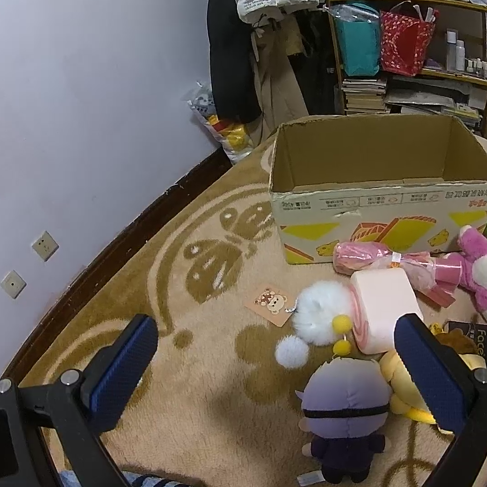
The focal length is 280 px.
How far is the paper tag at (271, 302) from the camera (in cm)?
31.4
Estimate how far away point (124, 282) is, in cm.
37.2
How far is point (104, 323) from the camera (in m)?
0.32
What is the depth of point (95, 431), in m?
0.05
